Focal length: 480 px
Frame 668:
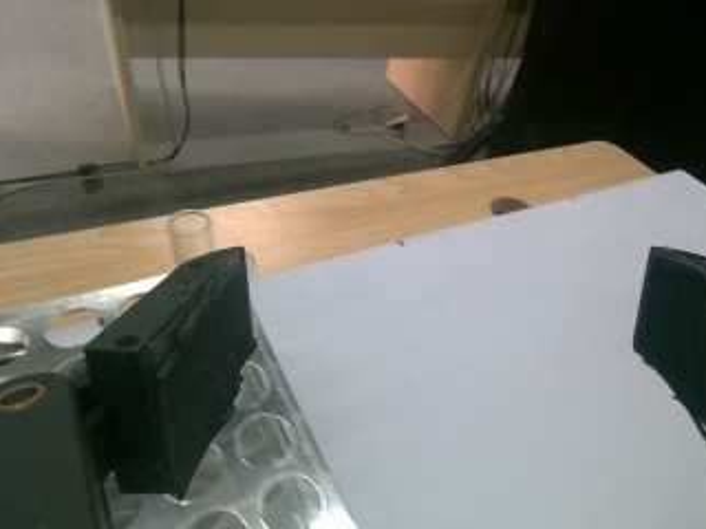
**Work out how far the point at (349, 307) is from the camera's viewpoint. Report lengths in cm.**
30.6 centimeters

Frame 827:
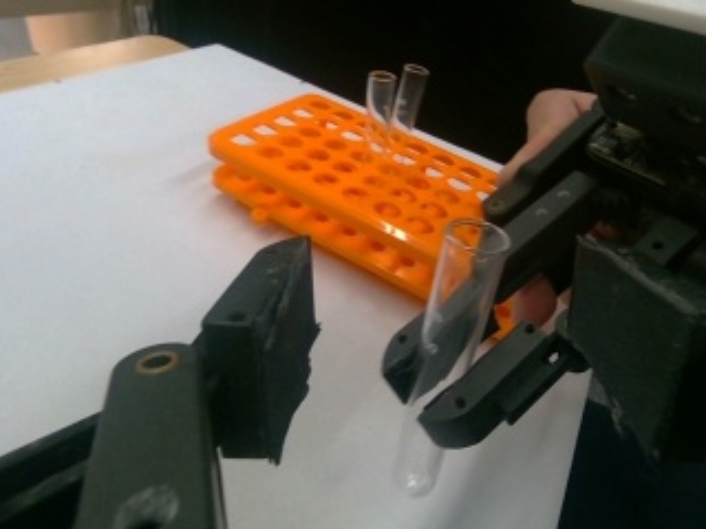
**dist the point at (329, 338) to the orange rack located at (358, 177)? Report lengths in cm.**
10.7 centimeters

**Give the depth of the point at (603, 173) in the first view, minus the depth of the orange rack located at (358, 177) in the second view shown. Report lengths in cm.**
22.1 centimeters

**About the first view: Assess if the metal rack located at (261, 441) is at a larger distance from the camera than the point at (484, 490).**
no

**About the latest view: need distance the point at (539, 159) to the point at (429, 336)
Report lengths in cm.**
7.5 centimeters

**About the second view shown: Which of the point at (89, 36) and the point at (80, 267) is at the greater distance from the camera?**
the point at (89, 36)

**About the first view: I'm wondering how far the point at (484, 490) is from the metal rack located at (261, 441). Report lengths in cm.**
12.9 centimeters

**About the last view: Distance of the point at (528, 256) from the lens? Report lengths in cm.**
14.6 centimeters

